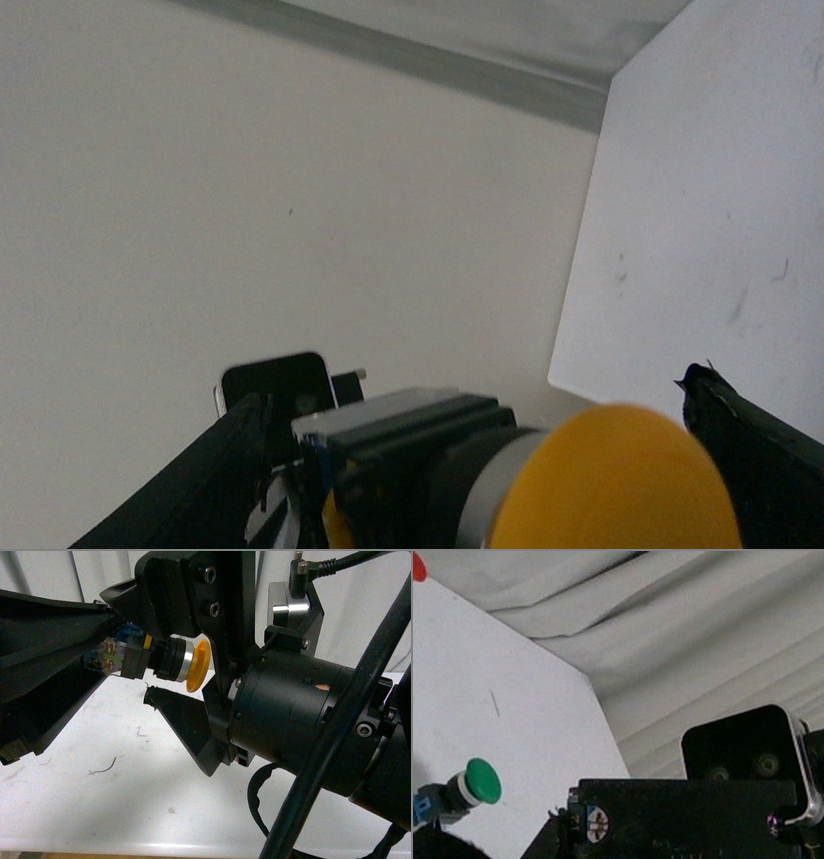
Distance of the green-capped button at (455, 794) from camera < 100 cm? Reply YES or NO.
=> YES
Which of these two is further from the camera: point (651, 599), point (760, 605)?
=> Point (760, 605)
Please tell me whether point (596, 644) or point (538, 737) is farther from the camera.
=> Point (596, 644)
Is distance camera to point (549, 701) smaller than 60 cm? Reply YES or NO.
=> NO
